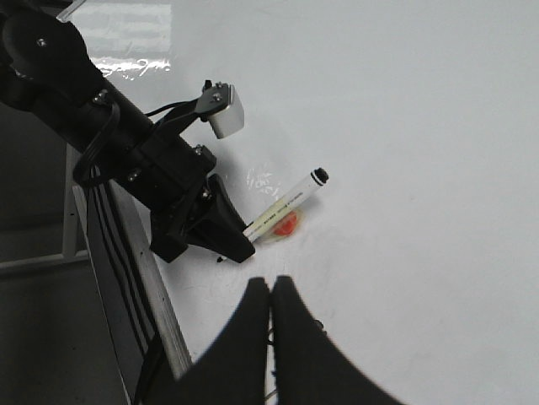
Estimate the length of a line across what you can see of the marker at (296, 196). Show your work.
True span ≈ 9.5 cm
Edges: (248, 238), (326, 171)
Span in pixels = √((326 − 248)² + (238 − 171)²) = 103 px
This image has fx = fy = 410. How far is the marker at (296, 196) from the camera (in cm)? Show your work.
Distance from the camera = focal length × true span / span in pixels = 410 × 9.5 / 103 = 37.8 cm
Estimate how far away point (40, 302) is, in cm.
131.4
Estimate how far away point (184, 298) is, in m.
0.397
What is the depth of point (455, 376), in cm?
29.2
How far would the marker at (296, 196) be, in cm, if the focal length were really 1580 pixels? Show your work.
Distance from the camera = focal length × true span / span in pixels = 1580 × 9.5 / 103 = 145.7 cm
